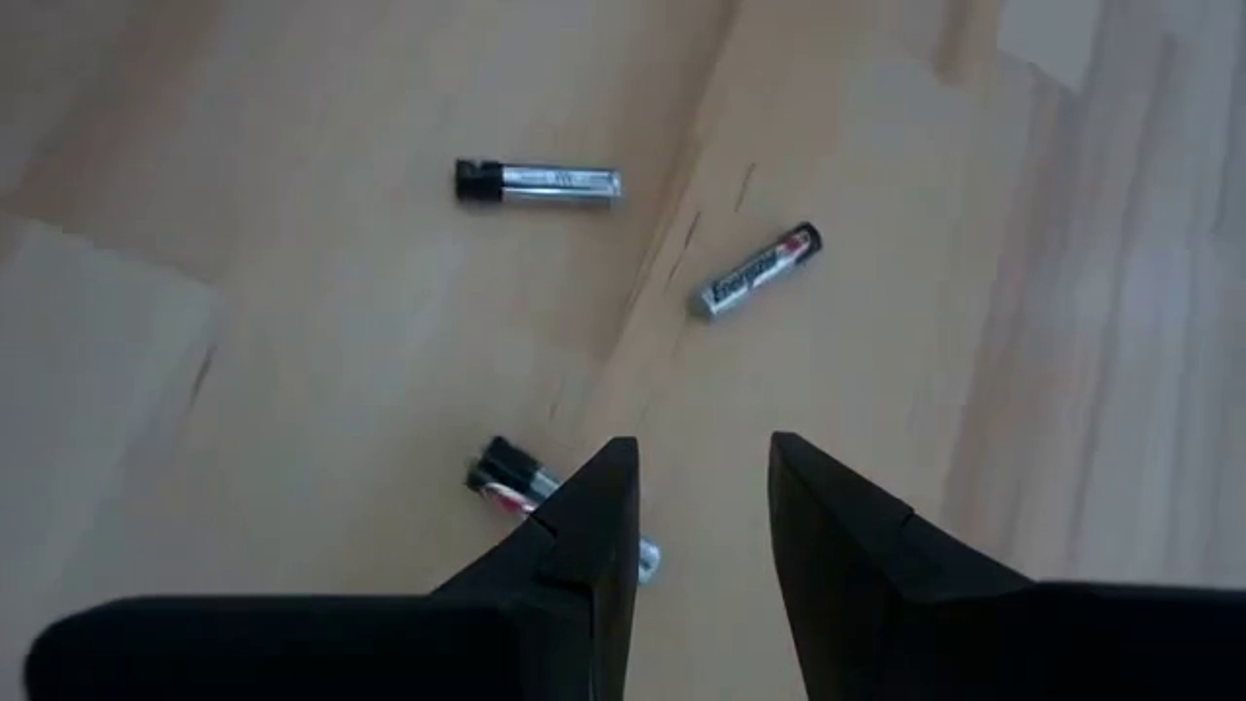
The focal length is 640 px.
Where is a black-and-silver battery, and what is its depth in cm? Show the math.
Pixel: (491, 182)
Opposite edges: (456, 180), (619, 183)
Span in the image = sqrt((619 - 456)^2 + (183 - 180)^2) = 163 px
Real span ≈ 4.3 cm
Depth = focal length * real span / span in the image = 640 * 4.3 / 163 = 16.9 cm
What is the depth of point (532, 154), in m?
0.173
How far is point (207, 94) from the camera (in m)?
0.154
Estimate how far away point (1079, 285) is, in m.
0.217
